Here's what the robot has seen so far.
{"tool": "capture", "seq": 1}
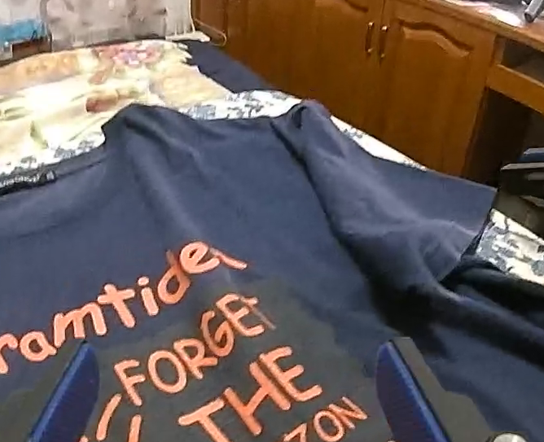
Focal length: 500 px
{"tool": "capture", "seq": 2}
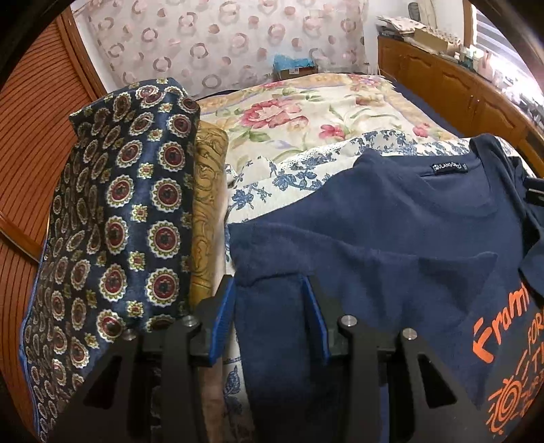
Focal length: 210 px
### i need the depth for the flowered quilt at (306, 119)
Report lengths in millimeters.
Depth: 715 mm.

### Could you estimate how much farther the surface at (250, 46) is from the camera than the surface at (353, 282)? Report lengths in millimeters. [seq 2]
The surface at (250, 46) sits 1111 mm further back.

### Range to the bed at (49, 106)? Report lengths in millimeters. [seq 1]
The bed at (49, 106) sits about 1088 mm away.

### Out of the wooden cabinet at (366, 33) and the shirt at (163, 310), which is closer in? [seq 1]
The shirt, by the look of it.

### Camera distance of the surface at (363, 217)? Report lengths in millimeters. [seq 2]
133 mm or so.

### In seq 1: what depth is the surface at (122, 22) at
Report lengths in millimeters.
Maybe 2027 mm.

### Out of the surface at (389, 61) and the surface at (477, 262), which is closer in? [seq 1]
Pretty sure it's the surface at (477, 262).

